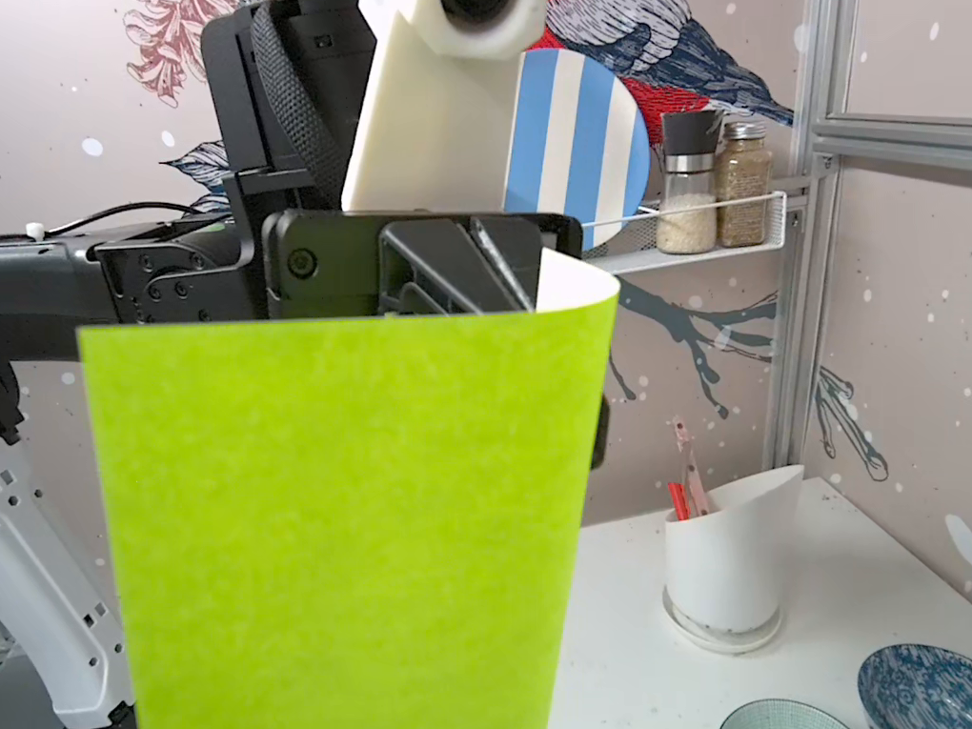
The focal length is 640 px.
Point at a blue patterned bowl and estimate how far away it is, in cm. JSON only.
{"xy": [954, 727], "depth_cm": 53.0}
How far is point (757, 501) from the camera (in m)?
0.553
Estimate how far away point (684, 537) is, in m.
0.600
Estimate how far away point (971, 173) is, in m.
0.595
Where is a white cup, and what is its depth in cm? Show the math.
Location: (731, 548)
Edge pixels: (666, 544), (786, 562)
Size in the image = sqrt((786 - 666)**2 + (562 - 544)**2) = 121 px
Real size ~ 11.0 cm
Distance = focal length * real size / size in the image = 640 * 11.0 / 121 = 58.2 cm
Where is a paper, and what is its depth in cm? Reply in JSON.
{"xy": [344, 473], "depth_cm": 8.5}
